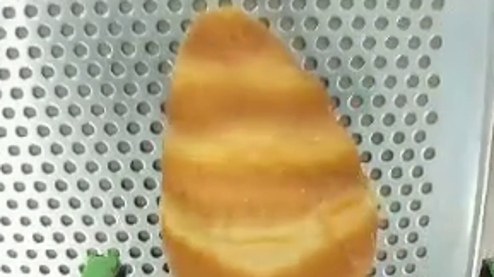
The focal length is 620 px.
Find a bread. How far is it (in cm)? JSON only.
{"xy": [267, 207], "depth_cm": 17.1}
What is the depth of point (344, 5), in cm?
20.8
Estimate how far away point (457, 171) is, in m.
0.23
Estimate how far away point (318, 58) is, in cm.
20.9
